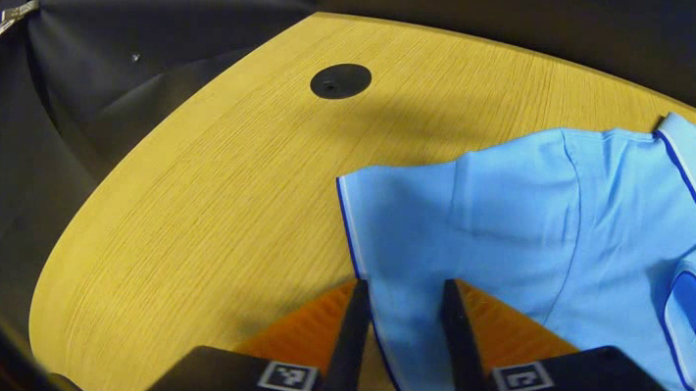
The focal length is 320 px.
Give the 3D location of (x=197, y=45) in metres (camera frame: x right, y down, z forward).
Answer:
(-0.234, -0.232, 0.374)

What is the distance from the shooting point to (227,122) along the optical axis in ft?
0.790

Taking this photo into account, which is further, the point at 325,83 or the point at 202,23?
the point at 202,23

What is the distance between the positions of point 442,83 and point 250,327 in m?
0.235

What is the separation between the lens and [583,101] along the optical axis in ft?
0.626

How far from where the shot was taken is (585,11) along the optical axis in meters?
0.152

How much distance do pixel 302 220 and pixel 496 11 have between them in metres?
0.253

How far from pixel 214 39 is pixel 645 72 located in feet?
1.727

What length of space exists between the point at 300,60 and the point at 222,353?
0.283m

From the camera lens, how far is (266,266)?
6.59 inches

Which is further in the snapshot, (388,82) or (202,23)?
(202,23)

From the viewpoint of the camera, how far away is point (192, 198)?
202 mm

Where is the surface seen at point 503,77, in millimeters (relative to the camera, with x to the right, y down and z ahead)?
(127, -110, 220)

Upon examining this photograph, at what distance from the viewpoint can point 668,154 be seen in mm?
147

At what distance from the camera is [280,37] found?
12.45 inches

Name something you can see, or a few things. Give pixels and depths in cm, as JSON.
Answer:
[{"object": "table", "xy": [204, 204], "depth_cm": 19.8}]

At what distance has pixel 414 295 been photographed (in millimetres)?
147

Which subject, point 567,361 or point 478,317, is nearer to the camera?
point 567,361
